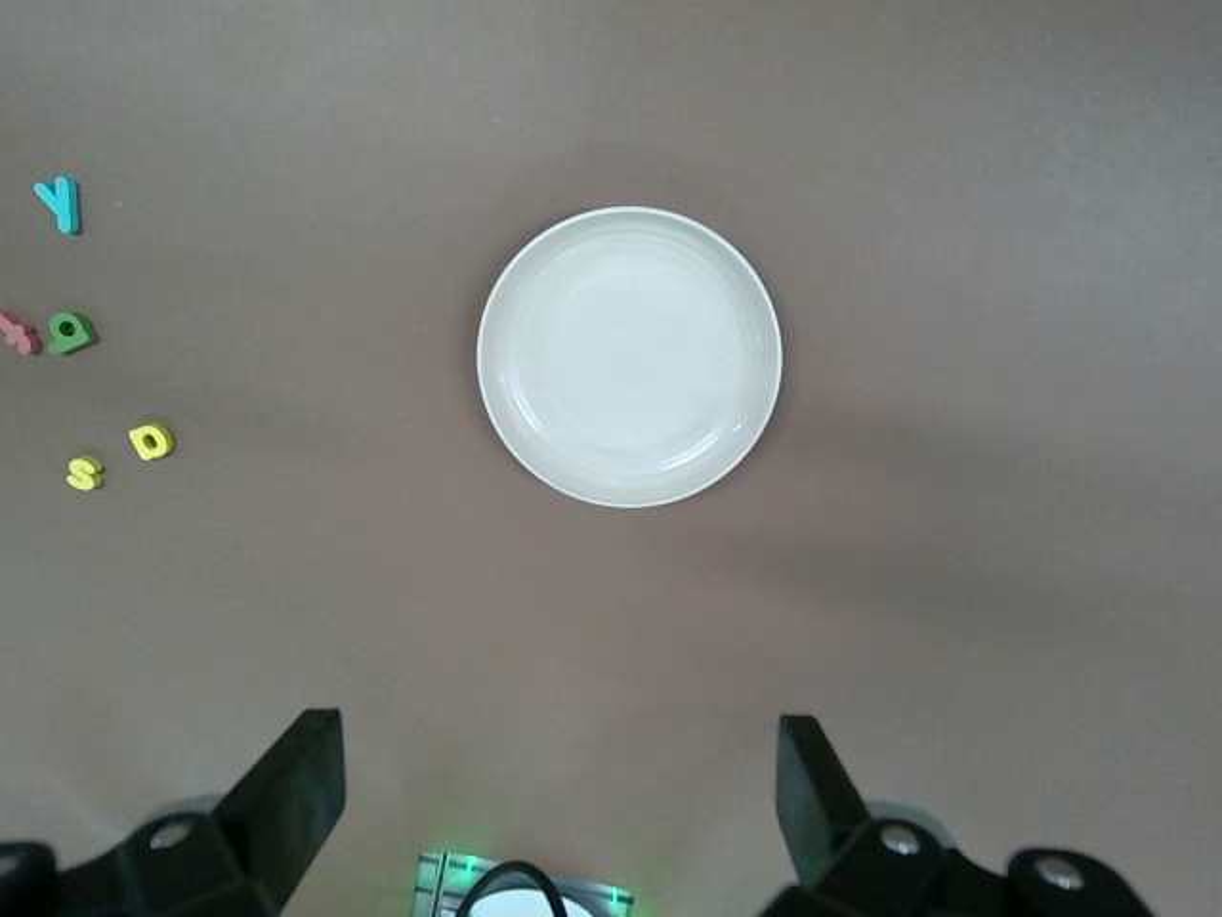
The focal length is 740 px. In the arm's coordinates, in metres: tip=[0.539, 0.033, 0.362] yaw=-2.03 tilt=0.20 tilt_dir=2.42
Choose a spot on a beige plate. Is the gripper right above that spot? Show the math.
Beige plate: pixel (629, 360)
Spot straight below the gripper: (622, 389)
Error right in the image: about 0.005 m
Error up in the image: about 0.021 m
Image right, in the arm's axes = (cos(yaw), sin(yaw)) = (cos(-2.03), sin(-2.03)) = (-0.443, -0.896)
Image up, in the arm's axes = (-sin(yaw), cos(yaw)) = (0.896, -0.443)
Move = error right * image right + error up * image up = 0.005 * (-0.443, -0.896) + 0.021 * (0.896, -0.443) = (0.017, -0.014) m
Goal = tip + move = (0.539, 0.033) + (0.017, -0.014) = (0.556, 0.019) m
Distance to move = sqrt(0.017^2 + (-0.014)^2) = 0.022 m
Lined up (within 0.02 m)? 0.022 >= 0.02, so no
